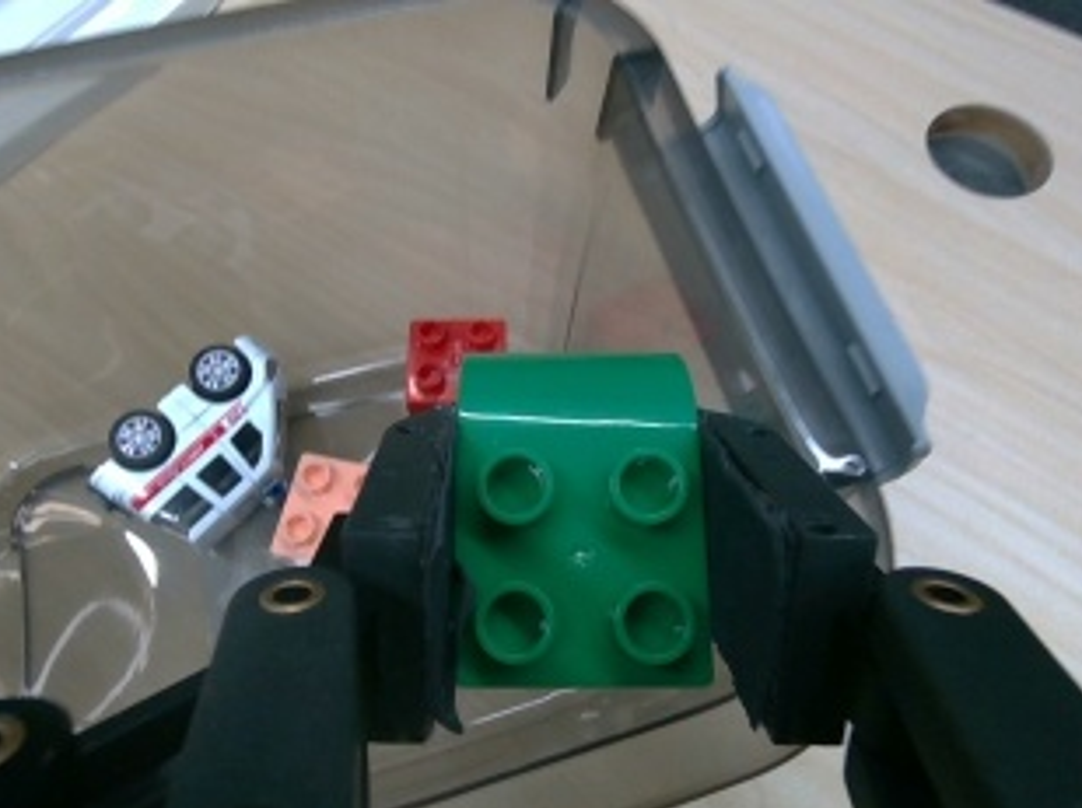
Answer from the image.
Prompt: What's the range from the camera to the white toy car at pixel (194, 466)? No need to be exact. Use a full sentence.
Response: Seen from the camera, the white toy car at pixel (194, 466) lies at a depth of 8in.

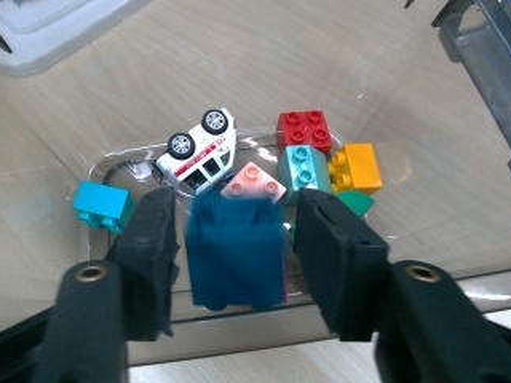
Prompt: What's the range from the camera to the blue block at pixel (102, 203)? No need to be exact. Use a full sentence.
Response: Seen from the camera, the blue block at pixel (102, 203) lies at a depth of 8in.

